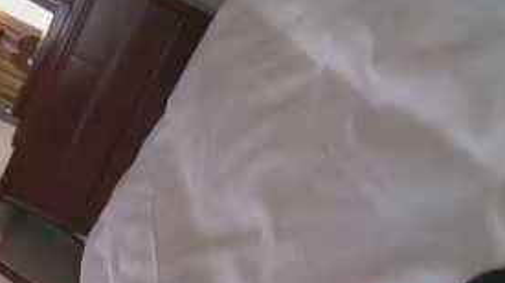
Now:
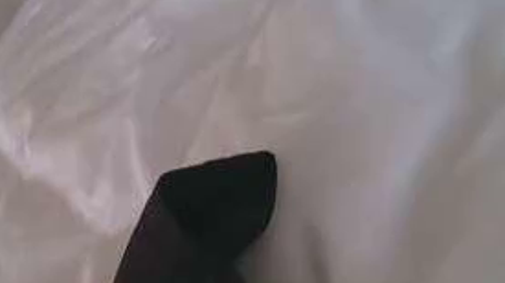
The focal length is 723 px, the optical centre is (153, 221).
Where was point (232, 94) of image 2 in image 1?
out of view
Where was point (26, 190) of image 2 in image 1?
[382, 118]
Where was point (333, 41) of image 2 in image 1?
out of view
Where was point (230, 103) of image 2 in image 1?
out of view
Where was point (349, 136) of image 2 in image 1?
out of view
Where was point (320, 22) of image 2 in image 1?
out of view
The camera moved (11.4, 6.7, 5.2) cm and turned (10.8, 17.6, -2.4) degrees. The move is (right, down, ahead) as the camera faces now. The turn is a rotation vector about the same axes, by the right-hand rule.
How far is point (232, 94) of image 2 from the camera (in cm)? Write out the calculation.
Same point in image 1: out of view, so can't triangulate
Estimated depth ≈ 38.0 cm
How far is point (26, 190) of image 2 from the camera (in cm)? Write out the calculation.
Same point in image 1: (382, 118)
Lens distortion: small
With the camera's turn undone = (382, 118) rotated by (-10.8, -17.6, 2.4) degrees = (152, 262)
Shift in x = 152 - 26 = 126 px
Pixels from centre = 152 - 153 = -1 px
Depth = (focal length × move right - pixels from centre × move ahead) / shift = (723 × 11.4 - (-1) × 5.2) / 126 = (8242.2 - (-5.2)) / 126 = 8247.4 / 126 = 65.5 cm
